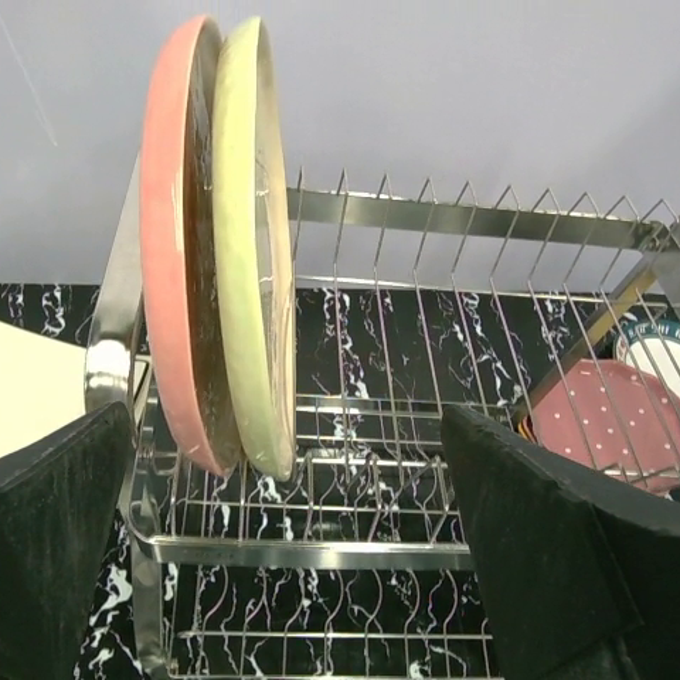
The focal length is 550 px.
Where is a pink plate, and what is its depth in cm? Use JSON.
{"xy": [177, 233], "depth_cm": 17.2}
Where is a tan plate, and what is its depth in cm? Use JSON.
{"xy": [250, 183], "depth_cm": 17.5}
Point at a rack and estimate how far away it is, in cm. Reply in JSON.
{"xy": [363, 509], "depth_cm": 59.8}
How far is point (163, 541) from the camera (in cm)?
23.4
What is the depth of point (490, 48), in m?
0.554
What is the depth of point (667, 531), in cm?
6.4
